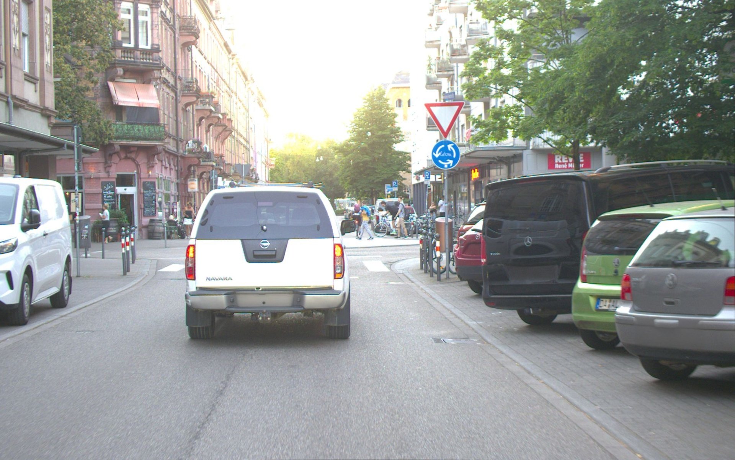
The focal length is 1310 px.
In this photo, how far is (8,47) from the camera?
32.3 meters

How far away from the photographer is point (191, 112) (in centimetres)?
7393

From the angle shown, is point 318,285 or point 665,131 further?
point 665,131

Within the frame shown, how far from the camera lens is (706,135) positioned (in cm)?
2494

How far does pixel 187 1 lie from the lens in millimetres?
73746

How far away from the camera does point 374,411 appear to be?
9853 mm

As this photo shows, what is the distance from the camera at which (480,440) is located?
867 centimetres

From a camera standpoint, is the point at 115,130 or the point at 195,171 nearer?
the point at 115,130

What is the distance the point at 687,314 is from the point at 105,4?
153 ft

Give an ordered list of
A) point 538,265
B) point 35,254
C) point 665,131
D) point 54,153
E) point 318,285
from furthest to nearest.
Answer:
point 54,153, point 665,131, point 35,254, point 538,265, point 318,285

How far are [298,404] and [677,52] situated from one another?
51.9 ft

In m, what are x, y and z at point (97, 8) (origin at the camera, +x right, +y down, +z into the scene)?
(-10.82, -8.71, 53.14)

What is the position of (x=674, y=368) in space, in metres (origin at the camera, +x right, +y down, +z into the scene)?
(2.50, 1.15, 10.60)

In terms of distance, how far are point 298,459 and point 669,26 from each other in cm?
1845

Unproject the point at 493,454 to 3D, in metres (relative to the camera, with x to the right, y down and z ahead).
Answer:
(0.80, 1.41, 8.16)

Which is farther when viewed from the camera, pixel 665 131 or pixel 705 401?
pixel 665 131

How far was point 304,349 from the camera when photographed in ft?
47.0

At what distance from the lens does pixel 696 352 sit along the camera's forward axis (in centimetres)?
985

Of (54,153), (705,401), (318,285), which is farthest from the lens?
(54,153)

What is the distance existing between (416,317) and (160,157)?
44.6 m

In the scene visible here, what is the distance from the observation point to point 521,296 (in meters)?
15.6

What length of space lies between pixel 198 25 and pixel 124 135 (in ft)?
65.5

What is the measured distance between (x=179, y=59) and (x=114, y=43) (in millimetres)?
15063
